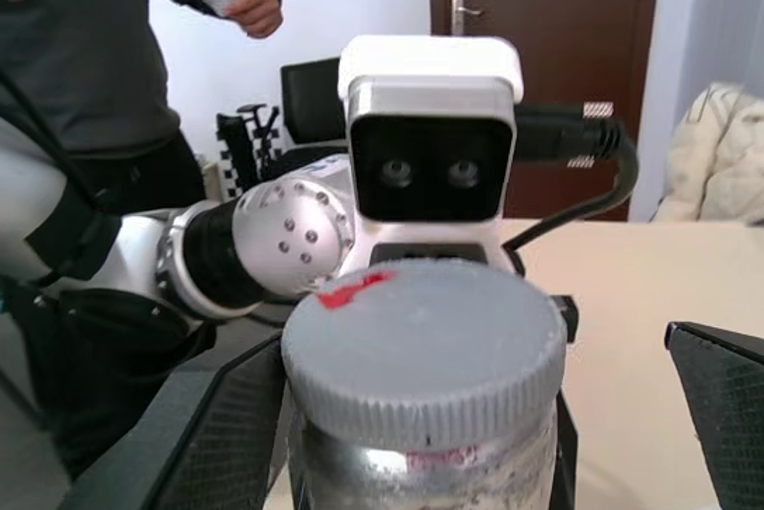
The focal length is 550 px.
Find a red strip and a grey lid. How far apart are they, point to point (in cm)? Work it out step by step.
Red strip: pixel (339, 298), depth ≈ 9.9 cm
Grey lid: pixel (413, 354), depth ≈ 8.2 cm
Gap across the image ≈ 1.6 cm
Depth gap = 9.9 − 8.2 = 1.7 cm
Straight-line distance = √(gap across the image² + depth gap²) = √(1.6² + 1.7²) = 2.3 cm
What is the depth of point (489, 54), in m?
0.139
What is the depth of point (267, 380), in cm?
8.6
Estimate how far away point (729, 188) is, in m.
1.054
